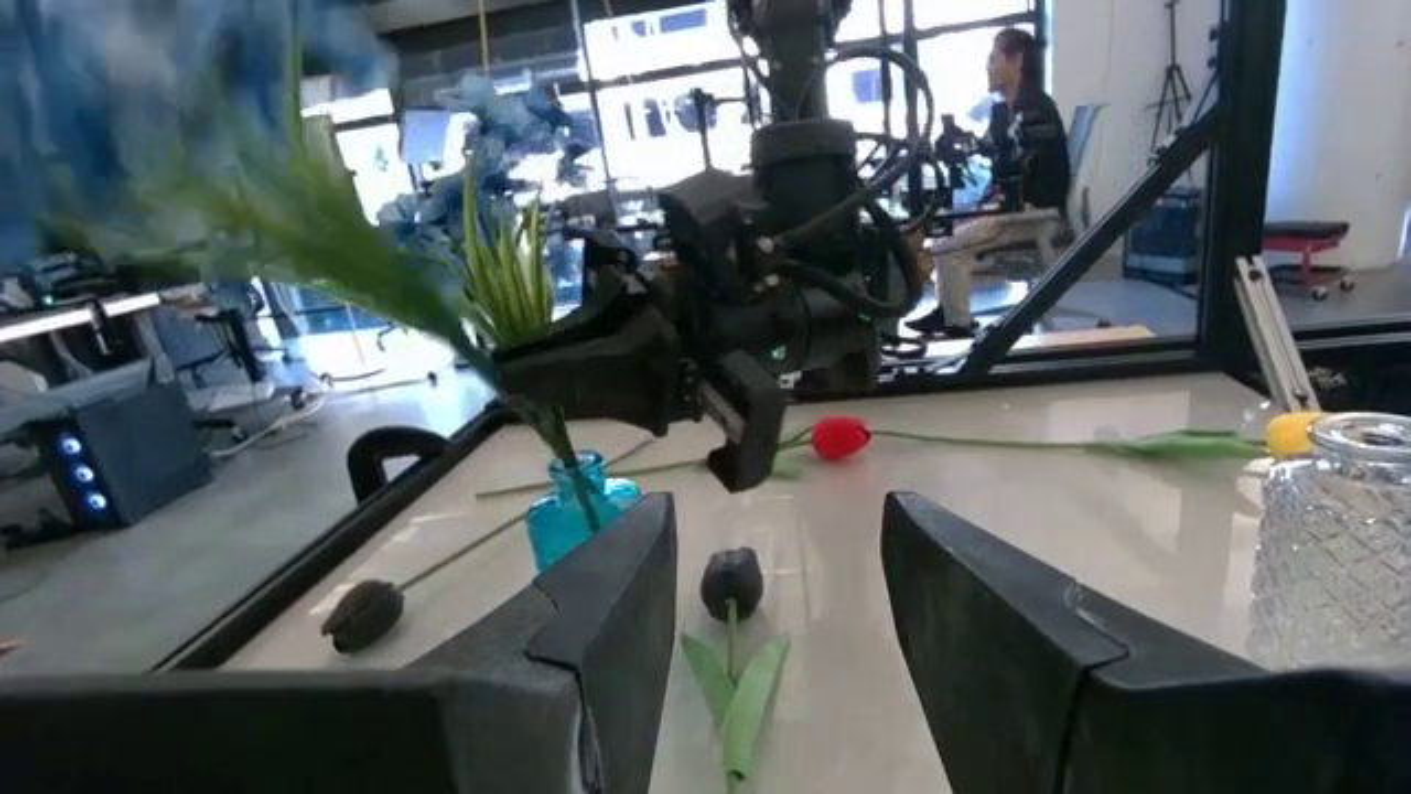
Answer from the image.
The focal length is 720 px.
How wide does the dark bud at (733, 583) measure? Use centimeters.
3.5 centimeters
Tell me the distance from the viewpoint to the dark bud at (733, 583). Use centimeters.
39.8 centimeters
